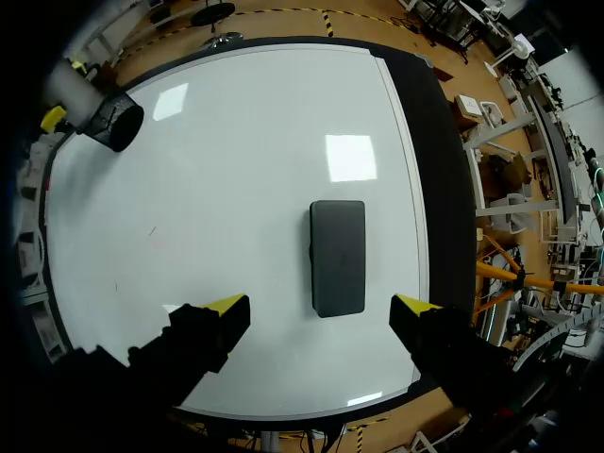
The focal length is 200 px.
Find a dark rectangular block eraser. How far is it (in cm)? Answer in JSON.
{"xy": [336, 221], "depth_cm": 17.7}
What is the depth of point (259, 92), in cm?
20.6
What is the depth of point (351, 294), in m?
0.177
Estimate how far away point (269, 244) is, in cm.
20.4
